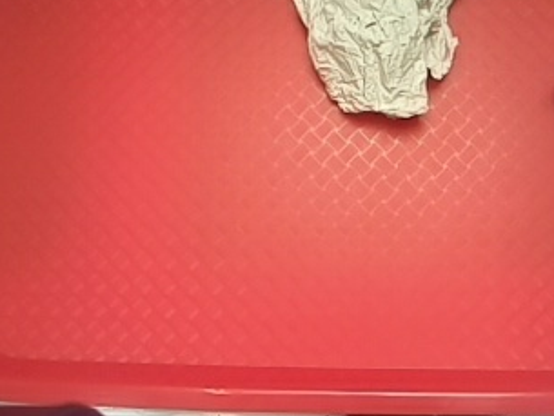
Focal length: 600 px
the white wrinkly cloth near <378, 6> camera range (cm): 29.1
estimated 3D distance, the tray near <144, 257> to the white wrinkly cloth near <378, 6> (cm): 16.8
the spot at pixel <57, 246> depth value (cm): 30.7
the tray near <144, 257> range from camera (cm): 30.1
true distance the spot at pixel <146, 160> to the spot at pixel <507, 97> (cm): 18.4
the spot at pixel <456, 353> range from camera (cm): 27.9
camera range to the spot at pixel <507, 97> (cm): 29.1
measured depth of the spot at pixel <144, 318> (cm): 29.7
